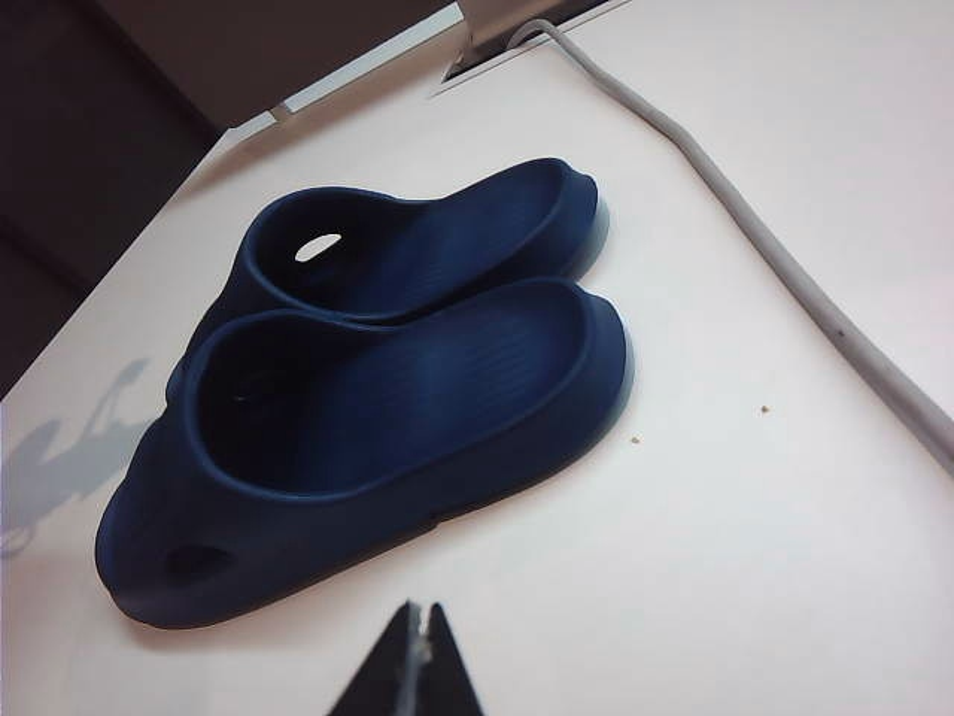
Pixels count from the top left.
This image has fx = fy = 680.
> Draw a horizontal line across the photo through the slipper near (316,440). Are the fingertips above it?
no
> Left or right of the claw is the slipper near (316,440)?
left
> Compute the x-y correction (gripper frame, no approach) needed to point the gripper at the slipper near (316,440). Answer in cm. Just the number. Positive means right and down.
[-6.8, 10.3]
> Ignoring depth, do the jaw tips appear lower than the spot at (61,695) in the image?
no
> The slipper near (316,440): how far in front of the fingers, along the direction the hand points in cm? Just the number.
16.8
